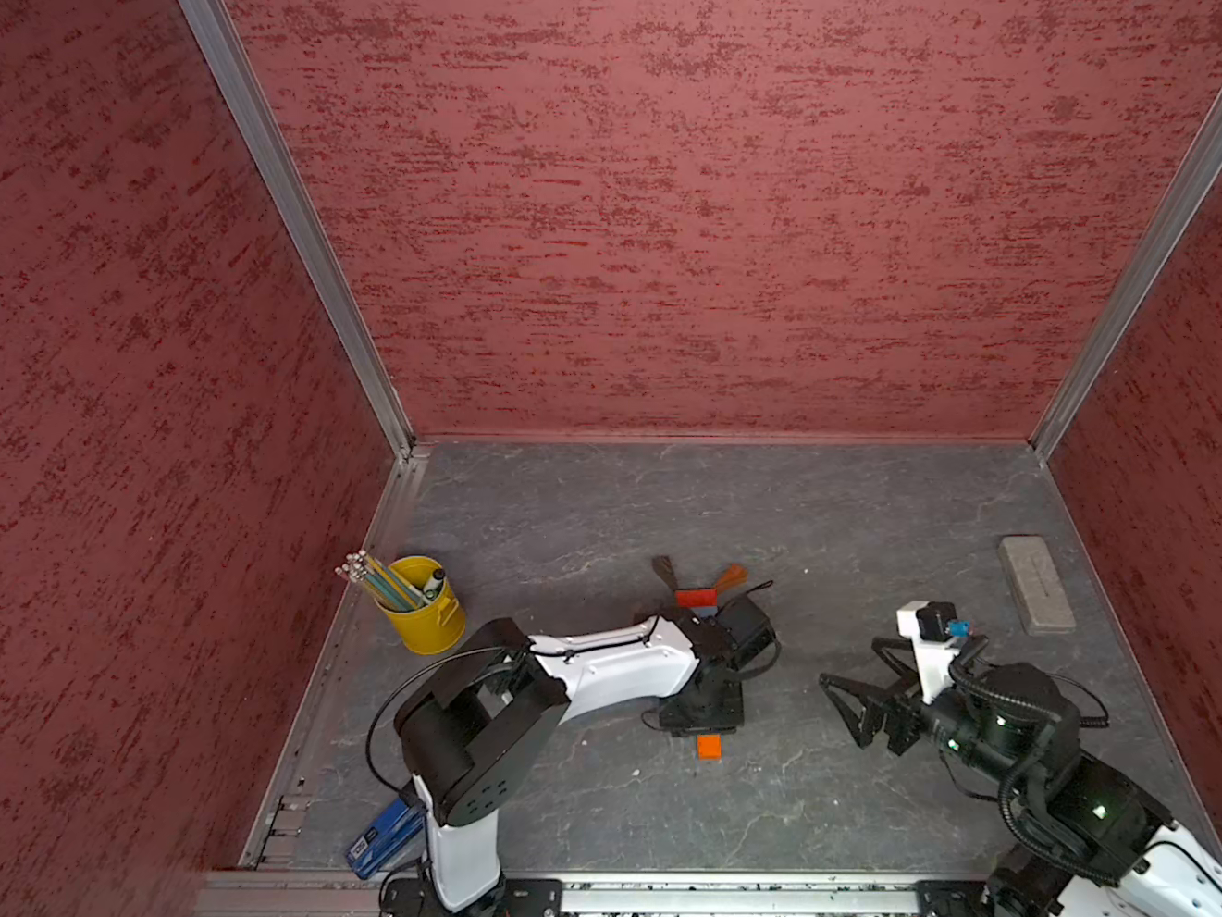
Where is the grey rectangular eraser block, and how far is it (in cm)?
(1027, 558), 103.7 cm
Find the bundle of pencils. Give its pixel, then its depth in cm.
(388, 584), 87.8 cm
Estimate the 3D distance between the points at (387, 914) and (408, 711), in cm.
41.2
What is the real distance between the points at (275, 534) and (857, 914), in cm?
87.1
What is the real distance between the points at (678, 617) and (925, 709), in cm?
25.3
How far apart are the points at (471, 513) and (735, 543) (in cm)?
44.9
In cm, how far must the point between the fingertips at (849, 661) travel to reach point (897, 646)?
5.6
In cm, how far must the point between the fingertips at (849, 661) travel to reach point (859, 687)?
7.8
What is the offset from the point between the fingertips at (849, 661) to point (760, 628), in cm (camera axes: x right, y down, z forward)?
-9.6, -3.3, 1.4
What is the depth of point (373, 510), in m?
1.192
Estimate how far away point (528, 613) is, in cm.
100.7
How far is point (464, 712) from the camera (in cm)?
50.6
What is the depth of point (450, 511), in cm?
113.6
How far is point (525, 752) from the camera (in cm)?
48.4
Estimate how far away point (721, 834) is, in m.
0.816
